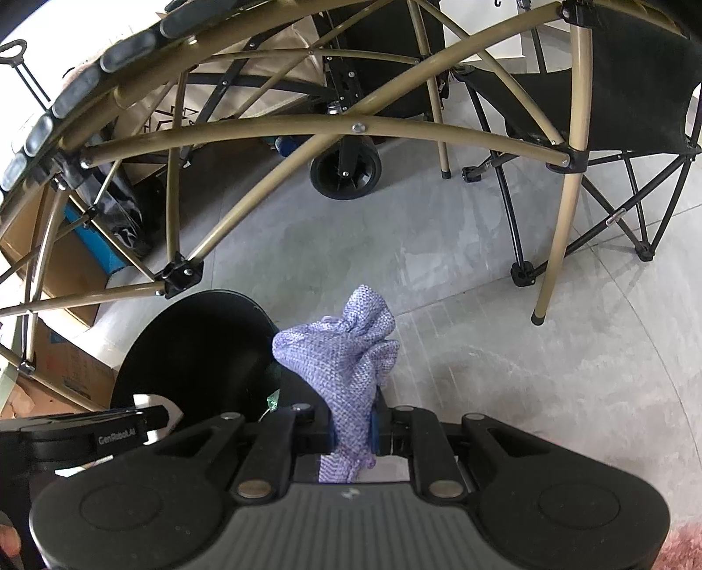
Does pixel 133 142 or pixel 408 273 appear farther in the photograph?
pixel 408 273

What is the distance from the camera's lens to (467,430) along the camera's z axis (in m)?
0.082

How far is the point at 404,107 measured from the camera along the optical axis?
73.5 centimetres

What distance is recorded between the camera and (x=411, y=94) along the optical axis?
2.296 feet

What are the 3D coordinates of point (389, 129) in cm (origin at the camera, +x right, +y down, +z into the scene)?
(2.4, -12.5, 19.2)

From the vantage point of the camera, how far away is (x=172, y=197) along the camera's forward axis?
0.304 m

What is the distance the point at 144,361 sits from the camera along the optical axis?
0.311 m

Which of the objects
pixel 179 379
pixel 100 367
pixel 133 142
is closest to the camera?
pixel 133 142

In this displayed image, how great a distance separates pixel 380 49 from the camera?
515 millimetres

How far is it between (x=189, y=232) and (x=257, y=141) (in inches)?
18.24

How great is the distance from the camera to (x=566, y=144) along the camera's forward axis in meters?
0.224

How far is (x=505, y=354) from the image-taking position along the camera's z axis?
46.4cm

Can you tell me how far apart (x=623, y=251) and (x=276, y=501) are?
727 millimetres

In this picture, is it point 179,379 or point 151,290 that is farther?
point 179,379

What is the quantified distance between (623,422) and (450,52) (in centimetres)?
51.5

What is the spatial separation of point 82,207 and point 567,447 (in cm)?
104.8

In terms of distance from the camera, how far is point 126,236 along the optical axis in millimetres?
696

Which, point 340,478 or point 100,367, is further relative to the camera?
point 100,367

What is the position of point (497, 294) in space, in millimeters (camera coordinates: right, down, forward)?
(247, -37, 521)

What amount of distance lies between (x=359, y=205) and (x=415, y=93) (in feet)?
1.182

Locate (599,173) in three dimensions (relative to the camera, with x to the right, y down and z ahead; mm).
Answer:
(635, -367, 598)

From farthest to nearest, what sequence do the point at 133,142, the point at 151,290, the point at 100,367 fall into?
the point at 100,367
the point at 151,290
the point at 133,142

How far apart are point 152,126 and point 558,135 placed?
2.546 feet
